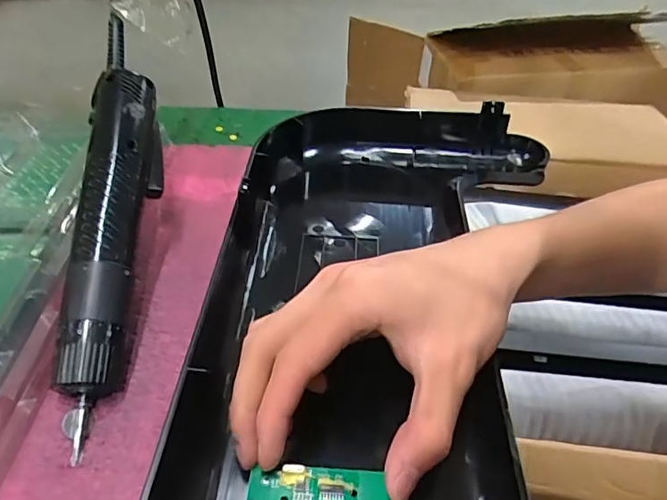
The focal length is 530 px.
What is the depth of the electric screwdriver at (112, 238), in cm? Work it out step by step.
Edges: (134, 74), (75, 466)
True span across the view: about 22.8 cm
Span in the image = sqrt((134 - 75)^2 + (466 - 74)^2) = 396 px
Distance from the camera = focal length * true span / span in the image = 530 * 22.8 / 396 = 30.5 cm
